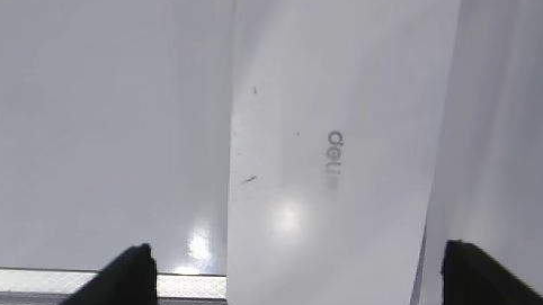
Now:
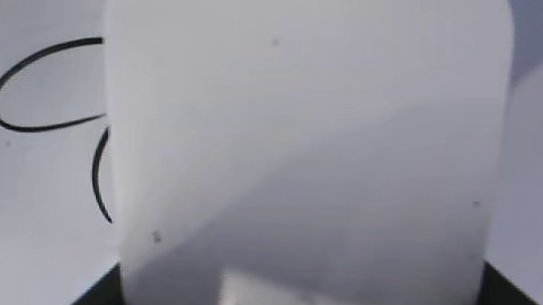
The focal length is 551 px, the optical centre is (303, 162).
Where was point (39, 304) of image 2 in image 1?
out of view
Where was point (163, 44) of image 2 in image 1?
out of view
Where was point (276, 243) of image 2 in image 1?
out of view
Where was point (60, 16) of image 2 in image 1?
out of view
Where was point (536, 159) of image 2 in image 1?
out of view
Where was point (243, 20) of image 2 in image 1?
out of view
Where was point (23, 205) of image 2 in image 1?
out of view
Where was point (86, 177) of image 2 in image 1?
out of view
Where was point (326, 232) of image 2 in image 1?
out of view
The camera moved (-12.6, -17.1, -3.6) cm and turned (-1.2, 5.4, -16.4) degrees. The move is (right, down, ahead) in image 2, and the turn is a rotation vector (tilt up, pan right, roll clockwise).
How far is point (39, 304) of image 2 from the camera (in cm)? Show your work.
Same point in image 1: out of view, so can't triangulate
Depth: about 19.1 cm
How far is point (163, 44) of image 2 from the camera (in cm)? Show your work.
Same point in image 1: out of view, so can't triangulate
Depth: about 8.4 cm
